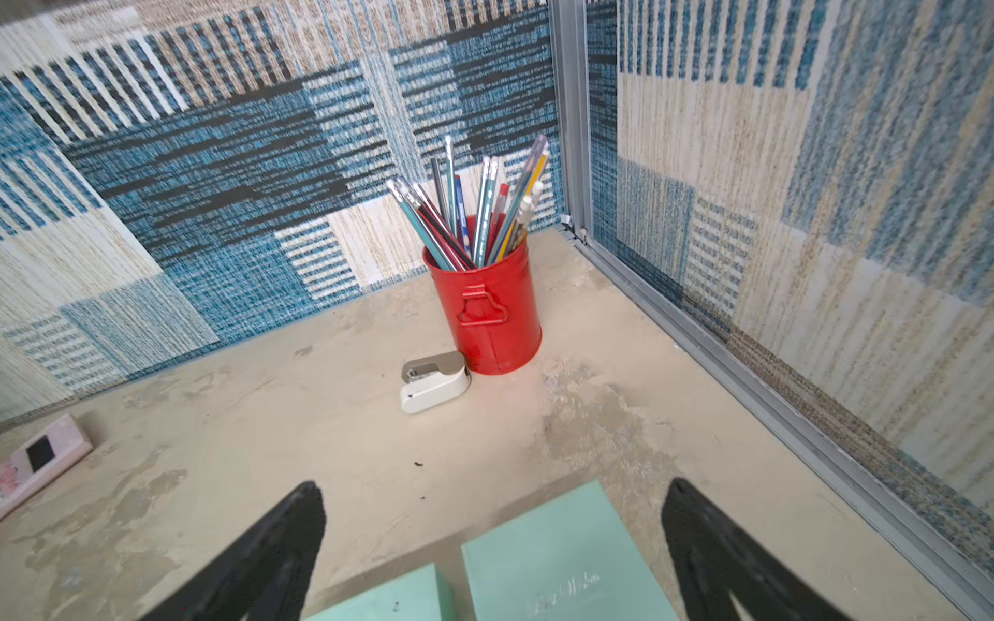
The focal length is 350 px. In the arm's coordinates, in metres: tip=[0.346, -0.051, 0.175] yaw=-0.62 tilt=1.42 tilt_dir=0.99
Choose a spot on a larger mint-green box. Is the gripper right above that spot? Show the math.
Larger mint-green box: pixel (557, 565)
Going straight down, the gripper lands: below the picture
Error right in the picture: about 0.010 m
Error up in the picture: about 0.031 m
Picture right, in the arm's axes = (cos(yaw), sin(yaw)) = (cos(-0.62), sin(-0.62)) = (0.814, -0.581)
Picture up, in the arm's axes = (-sin(yaw), cos(yaw)) = (0.581, 0.814)
Move = error right * picture right + error up * picture up = 0.010 * (0.814, -0.581) + 0.031 * (0.581, 0.814) = (0.026, 0.019) m
New position = tip + move = (0.346, -0.051) + (0.026, 0.019) = (0.372, -0.032) m
Distance to move = sqrt(0.026^2 + 0.019^2) = 0.032 m
Lined up (within 0.02 m)? 0.032 >= 0.02, so no
